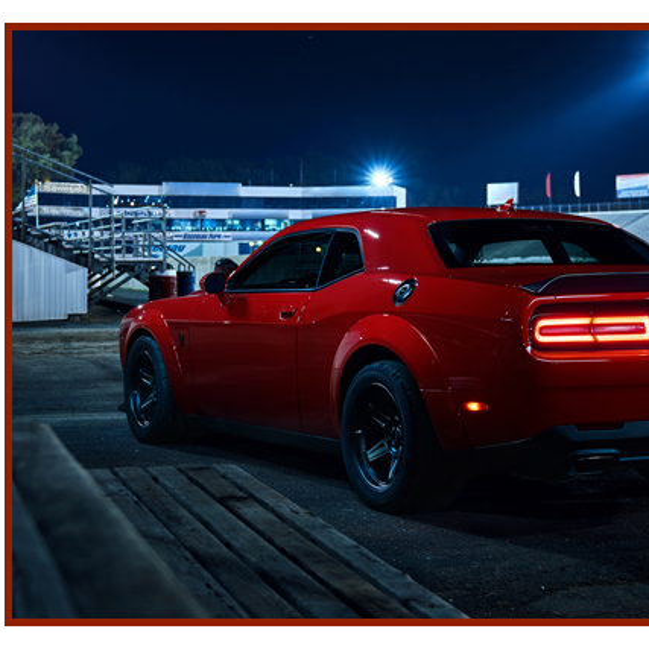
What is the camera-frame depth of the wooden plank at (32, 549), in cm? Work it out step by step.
Edge pixels: (14, 480), (13, 617)
True span parallel to the image plane: about 33.1 cm
Apparent span = sqrt((14 - 13)^2 + (617 - 480)^2) = 137 px
Focal length: about 1010 px
Distance = focal length * true span / apparent span = 1010 * 33.1 / 137 = 244.0 cm
